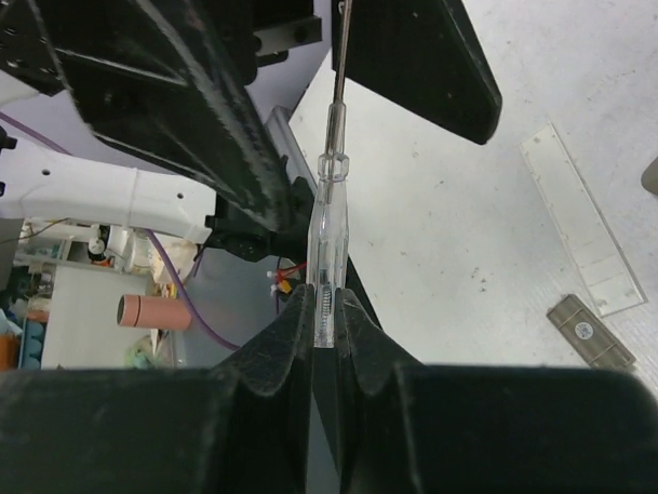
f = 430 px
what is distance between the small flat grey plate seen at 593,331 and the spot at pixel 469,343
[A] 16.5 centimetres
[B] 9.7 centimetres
[B]
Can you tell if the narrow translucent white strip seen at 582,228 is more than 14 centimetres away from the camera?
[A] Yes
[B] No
[A]
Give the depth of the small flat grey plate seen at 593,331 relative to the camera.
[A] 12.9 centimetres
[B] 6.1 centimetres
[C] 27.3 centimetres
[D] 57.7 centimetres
[C]
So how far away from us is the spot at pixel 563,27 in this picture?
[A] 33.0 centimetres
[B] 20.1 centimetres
[A]
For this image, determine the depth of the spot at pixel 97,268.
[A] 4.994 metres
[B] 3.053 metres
[B]
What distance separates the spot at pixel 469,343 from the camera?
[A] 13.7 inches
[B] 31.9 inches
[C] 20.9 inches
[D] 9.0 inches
[A]
